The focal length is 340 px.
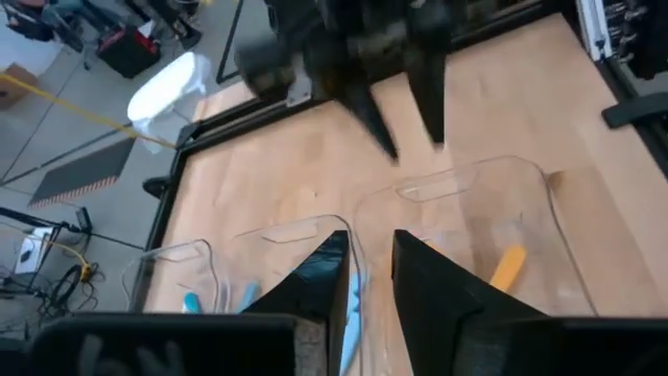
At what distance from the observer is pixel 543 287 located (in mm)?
323

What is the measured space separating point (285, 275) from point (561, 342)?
0.46m

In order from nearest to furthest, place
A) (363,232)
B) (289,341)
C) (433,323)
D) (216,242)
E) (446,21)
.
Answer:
(289,341) < (433,323) < (446,21) < (363,232) < (216,242)

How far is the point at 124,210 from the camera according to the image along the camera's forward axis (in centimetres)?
253.4

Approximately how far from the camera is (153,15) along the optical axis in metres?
3.43

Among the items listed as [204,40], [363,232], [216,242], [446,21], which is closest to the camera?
[446,21]

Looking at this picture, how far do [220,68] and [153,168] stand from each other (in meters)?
0.97

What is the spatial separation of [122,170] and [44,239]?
2.469 ft

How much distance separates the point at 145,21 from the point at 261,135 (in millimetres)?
3724

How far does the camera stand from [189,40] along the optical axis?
3.26 m

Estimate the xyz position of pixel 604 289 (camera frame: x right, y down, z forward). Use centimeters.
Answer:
(24.1, 8.9, 30.0)

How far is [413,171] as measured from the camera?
455 mm

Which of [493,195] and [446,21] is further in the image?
[493,195]

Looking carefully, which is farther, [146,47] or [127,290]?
[146,47]

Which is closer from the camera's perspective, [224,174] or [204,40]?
[224,174]

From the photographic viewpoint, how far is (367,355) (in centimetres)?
36.8

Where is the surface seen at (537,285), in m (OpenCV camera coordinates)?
(0.195, 0.092, 0.326)

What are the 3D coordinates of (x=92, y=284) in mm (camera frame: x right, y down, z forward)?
(-1691, 647, 2315)

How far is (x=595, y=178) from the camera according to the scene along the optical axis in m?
0.35

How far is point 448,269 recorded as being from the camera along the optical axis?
0.08 metres

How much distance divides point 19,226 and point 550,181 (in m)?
3.91

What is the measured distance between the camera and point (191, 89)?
155.8 cm

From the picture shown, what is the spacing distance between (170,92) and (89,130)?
2.65m
